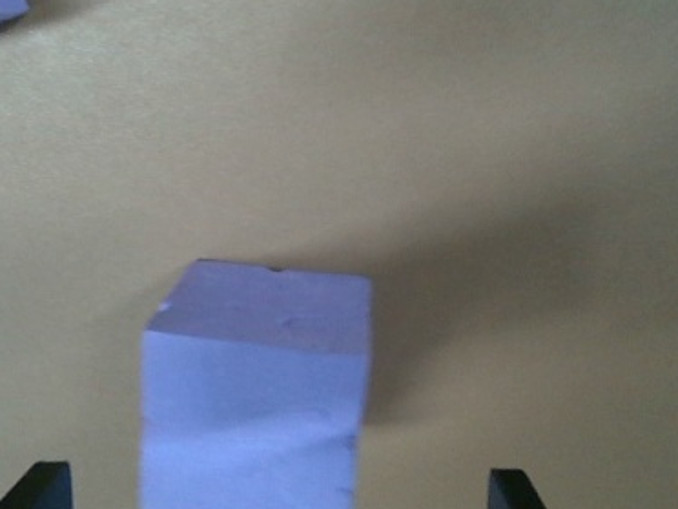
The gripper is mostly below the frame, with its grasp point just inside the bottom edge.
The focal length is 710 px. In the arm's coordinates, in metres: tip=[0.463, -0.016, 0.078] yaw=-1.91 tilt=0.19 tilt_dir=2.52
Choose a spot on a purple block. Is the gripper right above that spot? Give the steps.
Purple block: at (256, 353)
Going straight down, the gripper lands at: (292, 438)
Offset right in the picture ~ -0.009 m
Offset up in the picture ~ 0.025 m
Picture right, in the arm's axes = (cos(yaw), sin(yaw)) = (cos(-1.91), sin(-1.91)) = (-0.333, -0.943)
Picture up, in the arm's axes = (-sin(yaw), cos(yaw)) = (0.943, -0.333)
Move = offset right * picture right + offset up * picture up = -0.009 * (-0.333, -0.943) + 0.025 * (0.943, -0.333) = (0.027, 0.000) m
Target = tip + move = (0.463, -0.016) + (0.027, 0.000) = (0.490, -0.016) m
Distance to move = sqrt(0.027**2 + 0.000**2) = 0.027 m
Lined up (within 0.02 m)? 0.027 >= 0.02, so no
